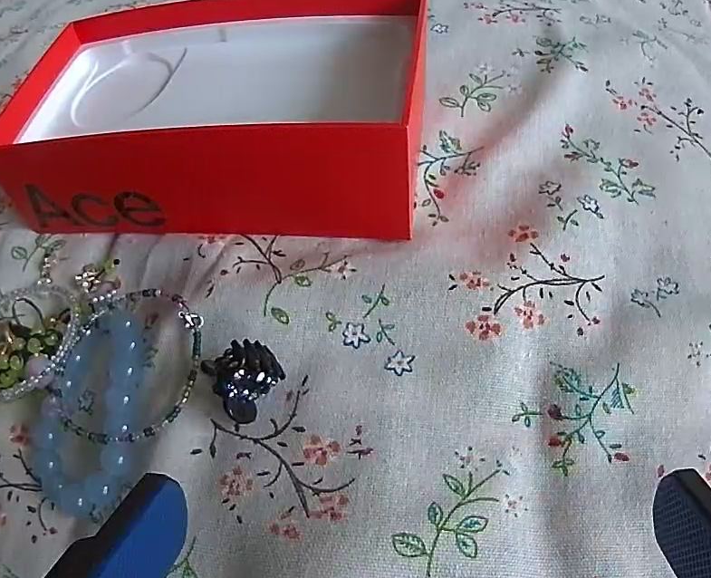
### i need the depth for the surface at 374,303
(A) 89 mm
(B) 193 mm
(B)

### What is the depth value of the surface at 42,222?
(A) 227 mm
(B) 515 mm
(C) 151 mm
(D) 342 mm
(A)

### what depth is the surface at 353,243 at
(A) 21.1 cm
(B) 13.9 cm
(A)

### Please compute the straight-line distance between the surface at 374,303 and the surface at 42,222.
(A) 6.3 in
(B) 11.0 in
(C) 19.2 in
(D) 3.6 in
(A)

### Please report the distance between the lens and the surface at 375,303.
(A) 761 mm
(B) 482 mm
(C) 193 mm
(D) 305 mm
(C)

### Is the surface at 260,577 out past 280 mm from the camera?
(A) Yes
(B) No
(B)

